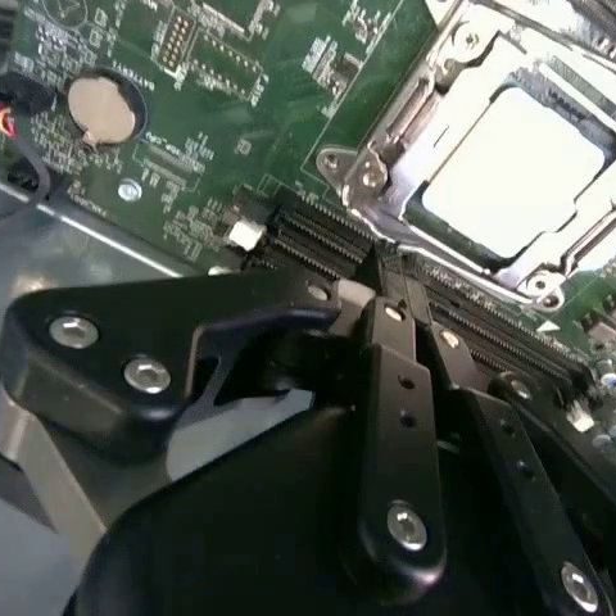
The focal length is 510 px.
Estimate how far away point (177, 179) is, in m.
0.168
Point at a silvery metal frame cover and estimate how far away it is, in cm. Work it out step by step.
Location: (555, 199)
Endpoints: (440, 263), (589, 59)
Span in the image = √((589 − 440)² + (263 − 59)²) = 253 px
Physical span ≈ 7.4 cm
Distance = focal length × physical span / span in the image = 510 × 7.4 / 253 = 14.9 cm
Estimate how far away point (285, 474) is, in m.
0.070
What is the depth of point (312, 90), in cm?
14.8
